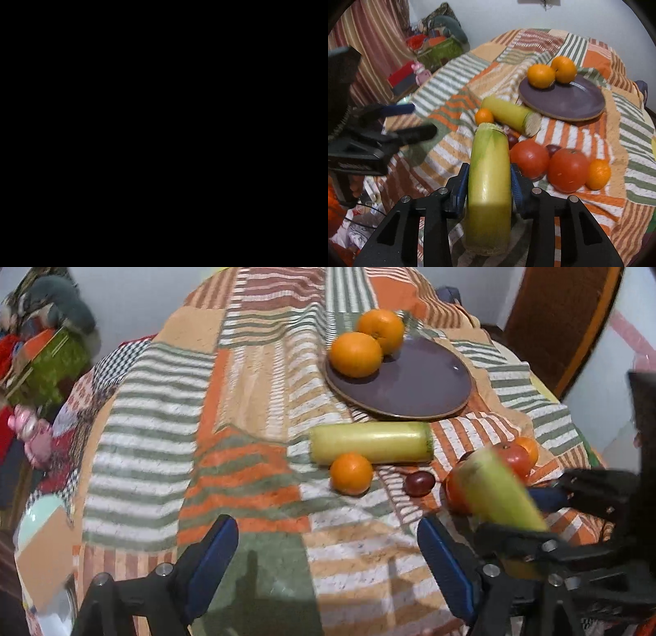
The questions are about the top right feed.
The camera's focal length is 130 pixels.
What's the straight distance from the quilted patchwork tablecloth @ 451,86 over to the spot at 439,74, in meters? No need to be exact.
0.07 m
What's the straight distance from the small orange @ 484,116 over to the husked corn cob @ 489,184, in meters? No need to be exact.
0.13 m
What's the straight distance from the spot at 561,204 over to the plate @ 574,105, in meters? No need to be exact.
0.20 m
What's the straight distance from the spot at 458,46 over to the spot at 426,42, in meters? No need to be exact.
0.44 m
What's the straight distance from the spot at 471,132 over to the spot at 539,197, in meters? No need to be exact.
0.15 m
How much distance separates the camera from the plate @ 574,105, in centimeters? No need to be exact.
19 cm
